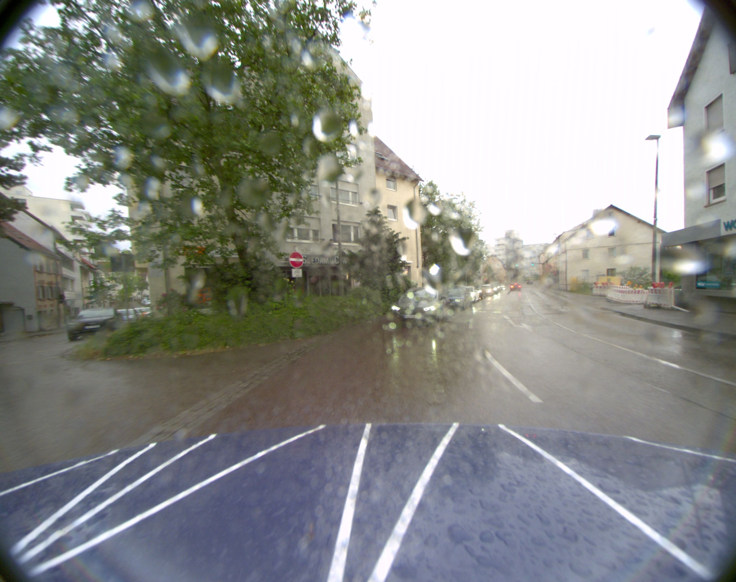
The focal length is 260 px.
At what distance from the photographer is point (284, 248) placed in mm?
14569

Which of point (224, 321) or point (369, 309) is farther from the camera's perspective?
point (369, 309)

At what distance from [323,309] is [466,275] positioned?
3870 centimetres

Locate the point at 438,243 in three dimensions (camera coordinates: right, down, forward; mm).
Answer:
(7699, -5548, 28660)

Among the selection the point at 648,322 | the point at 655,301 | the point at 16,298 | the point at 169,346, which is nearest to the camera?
the point at 169,346

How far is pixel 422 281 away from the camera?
28849 millimetres

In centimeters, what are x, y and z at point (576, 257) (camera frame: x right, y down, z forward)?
(3011, -528, 3765)

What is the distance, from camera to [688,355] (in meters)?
5.94

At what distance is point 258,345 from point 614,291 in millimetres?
26955

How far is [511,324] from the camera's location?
10788 mm

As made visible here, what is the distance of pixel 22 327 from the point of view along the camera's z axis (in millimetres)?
21601

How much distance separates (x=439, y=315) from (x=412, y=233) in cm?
1570

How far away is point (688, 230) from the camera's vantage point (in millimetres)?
11434

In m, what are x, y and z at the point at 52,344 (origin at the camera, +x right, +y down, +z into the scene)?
(-16.12, 2.58, 13.13)

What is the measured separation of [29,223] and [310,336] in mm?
37834

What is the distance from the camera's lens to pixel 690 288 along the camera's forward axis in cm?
1219

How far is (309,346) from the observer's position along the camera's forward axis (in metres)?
7.70

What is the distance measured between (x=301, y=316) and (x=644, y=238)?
46701mm

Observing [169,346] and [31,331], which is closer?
[169,346]

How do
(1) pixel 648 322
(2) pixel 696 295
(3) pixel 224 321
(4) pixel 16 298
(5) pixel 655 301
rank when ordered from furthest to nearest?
(4) pixel 16 298
(5) pixel 655 301
(2) pixel 696 295
(1) pixel 648 322
(3) pixel 224 321

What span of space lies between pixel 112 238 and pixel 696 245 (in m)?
21.9

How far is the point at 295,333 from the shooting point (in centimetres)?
817

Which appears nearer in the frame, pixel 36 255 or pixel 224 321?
pixel 224 321
